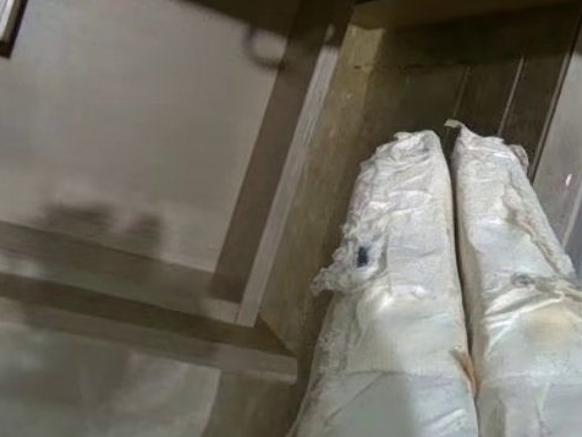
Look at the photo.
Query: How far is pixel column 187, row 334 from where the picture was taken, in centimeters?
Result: The camera is 64.4 cm from pixel column 187, row 334.
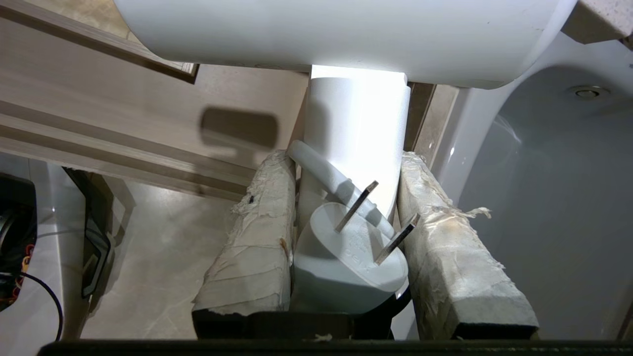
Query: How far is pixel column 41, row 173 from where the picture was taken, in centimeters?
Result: The camera is 62.8 cm from pixel column 41, row 173.
